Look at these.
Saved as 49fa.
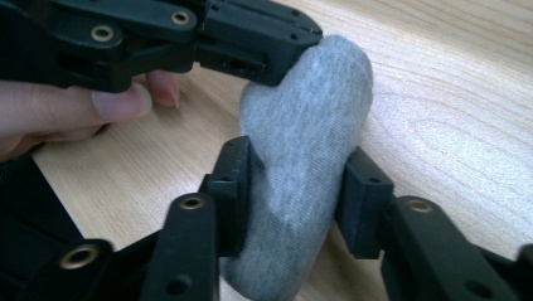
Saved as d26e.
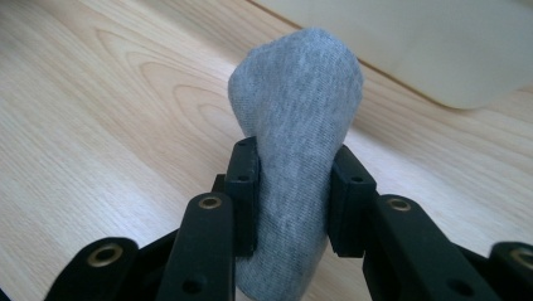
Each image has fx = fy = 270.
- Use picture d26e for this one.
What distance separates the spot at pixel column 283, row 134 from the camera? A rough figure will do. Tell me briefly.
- About 84 mm from the camera.
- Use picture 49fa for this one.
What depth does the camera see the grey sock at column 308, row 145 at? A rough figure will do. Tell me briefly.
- That's 77 mm.
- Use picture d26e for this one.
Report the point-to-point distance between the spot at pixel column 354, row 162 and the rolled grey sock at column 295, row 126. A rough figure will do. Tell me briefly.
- Roughly 21 mm in a straight line.
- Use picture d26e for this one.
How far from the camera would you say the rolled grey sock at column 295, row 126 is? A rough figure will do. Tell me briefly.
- 83 mm, roughly.
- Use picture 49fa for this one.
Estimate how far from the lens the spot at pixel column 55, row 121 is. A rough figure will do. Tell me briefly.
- Maybe 113 mm.
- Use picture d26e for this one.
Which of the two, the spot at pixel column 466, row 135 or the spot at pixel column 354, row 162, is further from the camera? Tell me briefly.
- I'd go with the spot at pixel column 466, row 135.
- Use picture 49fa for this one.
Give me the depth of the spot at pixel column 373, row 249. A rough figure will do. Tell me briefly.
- 73 mm or so.
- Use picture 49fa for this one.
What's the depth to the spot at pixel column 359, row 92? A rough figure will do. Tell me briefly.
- 81 mm from the camera.
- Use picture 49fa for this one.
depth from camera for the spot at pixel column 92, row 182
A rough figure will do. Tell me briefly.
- Around 151 mm.
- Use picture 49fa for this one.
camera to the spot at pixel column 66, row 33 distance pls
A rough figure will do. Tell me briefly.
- Around 72 mm.
